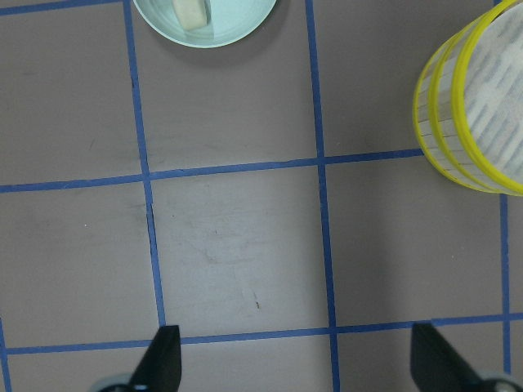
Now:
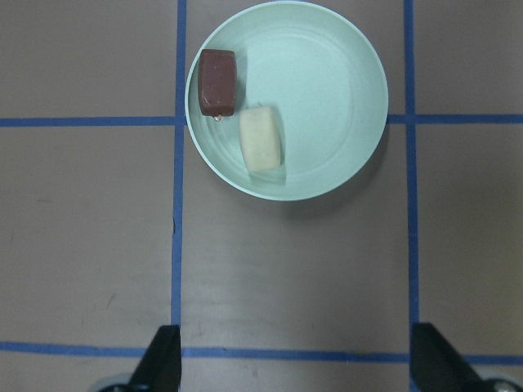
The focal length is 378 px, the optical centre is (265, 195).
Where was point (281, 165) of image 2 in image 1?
[208, 23]
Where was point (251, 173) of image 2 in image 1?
[186, 33]
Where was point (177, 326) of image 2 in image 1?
[145, 158]
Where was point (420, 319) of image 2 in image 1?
[323, 132]
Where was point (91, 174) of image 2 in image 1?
[62, 48]
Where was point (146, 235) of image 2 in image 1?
[112, 91]
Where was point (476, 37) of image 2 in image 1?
out of view
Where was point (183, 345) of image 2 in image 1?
[151, 171]
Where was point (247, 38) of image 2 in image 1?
out of view
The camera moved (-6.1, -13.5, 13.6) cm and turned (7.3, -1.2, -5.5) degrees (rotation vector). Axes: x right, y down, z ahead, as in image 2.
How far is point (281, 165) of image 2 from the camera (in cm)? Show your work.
Same point in image 1: (208, 23)
Lens distortion: small
Corrected for the turn = (208, 23) rotated by (-7.3, 1.2, 5.5) degrees = (232, 75)
Disparity in y = 75 - 165 = -90 px
Pixels from centre = 75 - 195 = -120 px
Depth = (focal length * move down - pixels from centre * move ahead) / disparity = (378 * (-13.5) - (-120) * 13.6) / (-90) = (-5103 - (-1632)) / (-90) = -3471 / (-90) = 38.6 cm
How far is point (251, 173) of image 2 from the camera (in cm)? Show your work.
Same point in image 1: (186, 33)
Lens distortion: small
Corrected for the turn = (186, 33) rotated by (-7.3, 1.2, 5.5) degrees = (210, 82)
Disparity in y = 82 - 173 = -91 px
Pixels from centre = 82 - 195 = -113 px
Depth = (focal length * move down - pixels from centre * move ahead) / disparity = (378 * (-13.5) - (-113) * 13.6) / (-91) = (-5103 - (-1536.8)) / (-91) = -3566.2 / (-91) = 39.2 cm
